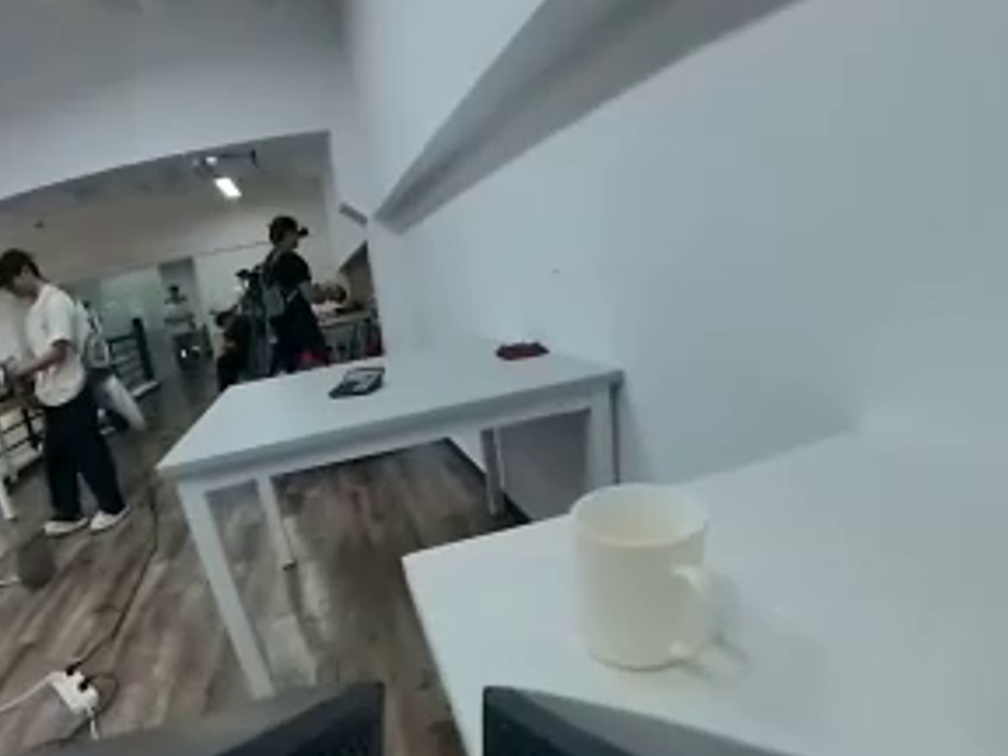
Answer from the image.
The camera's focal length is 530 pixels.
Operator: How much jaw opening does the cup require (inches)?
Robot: 3.0
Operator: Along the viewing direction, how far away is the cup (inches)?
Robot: 11.0
